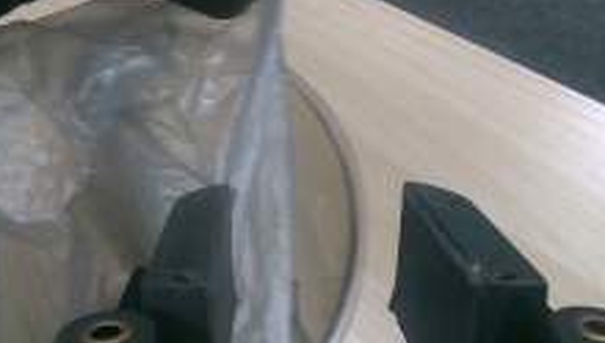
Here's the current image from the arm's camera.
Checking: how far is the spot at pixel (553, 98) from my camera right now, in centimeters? 39.6 centimeters
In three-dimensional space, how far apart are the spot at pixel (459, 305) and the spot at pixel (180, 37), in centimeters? 12.8 centimeters
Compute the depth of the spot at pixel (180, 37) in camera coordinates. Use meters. 0.177 meters
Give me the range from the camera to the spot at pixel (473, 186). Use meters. 0.355 meters
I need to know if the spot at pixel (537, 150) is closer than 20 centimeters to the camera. No
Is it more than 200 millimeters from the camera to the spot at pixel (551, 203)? Yes
